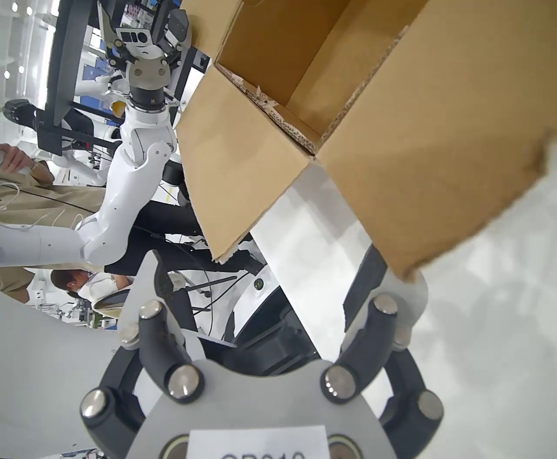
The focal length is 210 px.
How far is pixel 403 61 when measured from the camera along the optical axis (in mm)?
107

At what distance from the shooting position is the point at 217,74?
28.2 centimetres

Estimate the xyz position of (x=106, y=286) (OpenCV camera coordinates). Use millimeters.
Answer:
(-963, 316, 1207)

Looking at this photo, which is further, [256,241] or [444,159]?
[256,241]

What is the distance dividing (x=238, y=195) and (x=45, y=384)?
1.395ft

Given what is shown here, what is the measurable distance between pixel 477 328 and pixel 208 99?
15.93 inches

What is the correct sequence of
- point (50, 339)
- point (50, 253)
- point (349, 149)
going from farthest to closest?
1. point (50, 253)
2. point (50, 339)
3. point (349, 149)

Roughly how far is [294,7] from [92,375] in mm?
682

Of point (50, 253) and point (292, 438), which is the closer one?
point (292, 438)

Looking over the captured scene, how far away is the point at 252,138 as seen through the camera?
0.197 meters

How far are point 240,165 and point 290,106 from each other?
28.2 centimetres

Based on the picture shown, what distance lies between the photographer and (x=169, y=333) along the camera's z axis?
0.247ft

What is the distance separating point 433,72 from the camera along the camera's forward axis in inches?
3.84

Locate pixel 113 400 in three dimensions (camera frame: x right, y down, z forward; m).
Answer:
(-0.049, 0.052, 0.062)

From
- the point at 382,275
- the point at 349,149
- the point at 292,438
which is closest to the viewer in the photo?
the point at 292,438

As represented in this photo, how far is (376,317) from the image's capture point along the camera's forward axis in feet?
0.230

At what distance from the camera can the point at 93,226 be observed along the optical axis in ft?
1.656

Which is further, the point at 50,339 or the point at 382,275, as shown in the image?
the point at 50,339

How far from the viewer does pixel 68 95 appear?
0.623 metres

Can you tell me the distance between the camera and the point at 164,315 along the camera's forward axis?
0.080 m

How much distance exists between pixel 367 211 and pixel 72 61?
961 millimetres

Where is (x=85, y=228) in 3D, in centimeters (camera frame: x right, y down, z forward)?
(-46.2, -0.9, 50.5)

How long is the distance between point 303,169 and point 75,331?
50.3 centimetres
